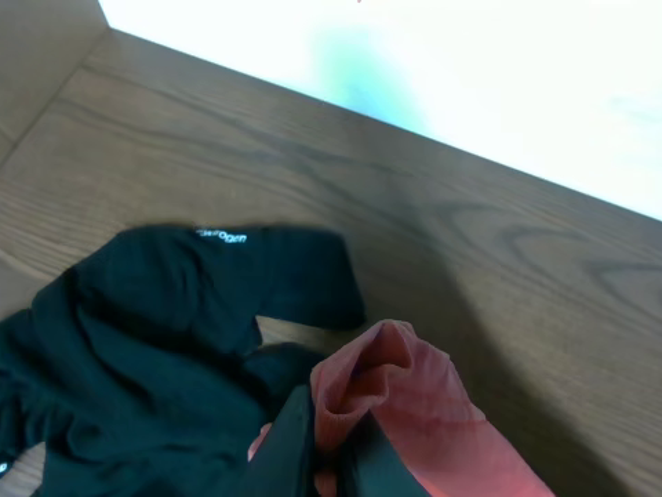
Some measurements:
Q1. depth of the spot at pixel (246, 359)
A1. Roughly 0.461 m.

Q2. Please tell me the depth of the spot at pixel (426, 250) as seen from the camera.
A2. Roughly 0.540 m.

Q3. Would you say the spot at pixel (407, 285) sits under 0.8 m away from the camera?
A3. Yes.

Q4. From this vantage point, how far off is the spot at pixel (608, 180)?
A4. Roughly 0.551 m.

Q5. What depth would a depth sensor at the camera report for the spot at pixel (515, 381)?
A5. Roughly 0.489 m.

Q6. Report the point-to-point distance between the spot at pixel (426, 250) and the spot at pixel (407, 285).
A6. Roughly 0.051 m.

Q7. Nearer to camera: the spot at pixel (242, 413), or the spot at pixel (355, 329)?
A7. The spot at pixel (242, 413).

